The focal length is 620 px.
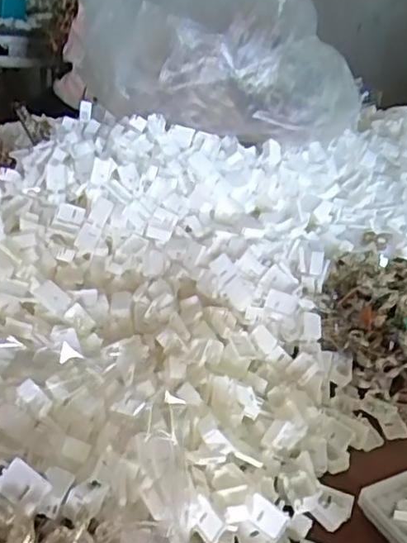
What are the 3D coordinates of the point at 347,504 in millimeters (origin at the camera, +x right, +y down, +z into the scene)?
(102, 164, 442)

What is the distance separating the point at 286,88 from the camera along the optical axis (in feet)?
2.248

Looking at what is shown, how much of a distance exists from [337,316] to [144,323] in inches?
7.53

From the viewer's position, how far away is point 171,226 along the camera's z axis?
63.3 centimetres

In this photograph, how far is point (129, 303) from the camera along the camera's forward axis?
21.42 inches

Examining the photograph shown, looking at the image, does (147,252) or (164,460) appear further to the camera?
(147,252)

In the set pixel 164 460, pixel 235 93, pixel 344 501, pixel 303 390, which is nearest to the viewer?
pixel 164 460

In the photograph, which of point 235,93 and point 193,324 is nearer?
point 193,324

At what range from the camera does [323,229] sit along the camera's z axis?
2.307 ft

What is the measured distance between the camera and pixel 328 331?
58.3 centimetres

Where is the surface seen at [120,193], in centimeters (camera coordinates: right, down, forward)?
(-8.3, -7.7, 62.2)

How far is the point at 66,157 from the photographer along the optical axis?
0.659m

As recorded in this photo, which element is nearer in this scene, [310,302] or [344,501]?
[344,501]

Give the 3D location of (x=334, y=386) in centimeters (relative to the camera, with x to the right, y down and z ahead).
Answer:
(11.6, 10.1, 55.2)

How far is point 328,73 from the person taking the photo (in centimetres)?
71.9

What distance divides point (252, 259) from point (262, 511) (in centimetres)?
24.6

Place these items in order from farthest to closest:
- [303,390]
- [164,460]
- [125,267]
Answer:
1. [125,267]
2. [303,390]
3. [164,460]

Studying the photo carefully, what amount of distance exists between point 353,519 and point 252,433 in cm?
9.1

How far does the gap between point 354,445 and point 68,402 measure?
22.8cm

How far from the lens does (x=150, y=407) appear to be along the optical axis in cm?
44.0

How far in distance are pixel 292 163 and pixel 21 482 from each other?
483 millimetres

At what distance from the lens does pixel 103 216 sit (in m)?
0.606

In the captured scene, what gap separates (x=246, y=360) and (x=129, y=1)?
396 millimetres
